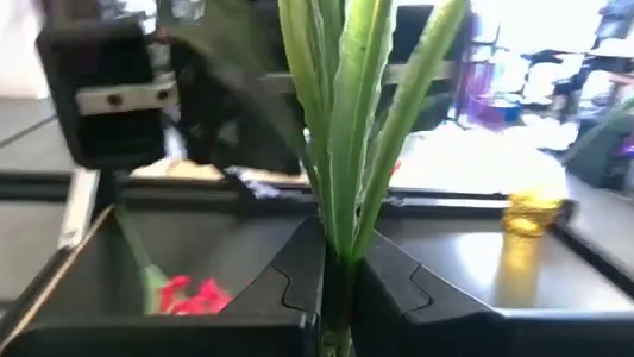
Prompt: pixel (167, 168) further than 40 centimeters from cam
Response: Yep

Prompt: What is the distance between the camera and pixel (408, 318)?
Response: 6.0 centimeters

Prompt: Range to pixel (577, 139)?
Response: 325.9 centimeters

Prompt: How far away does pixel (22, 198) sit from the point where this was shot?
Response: 55.6 centimeters

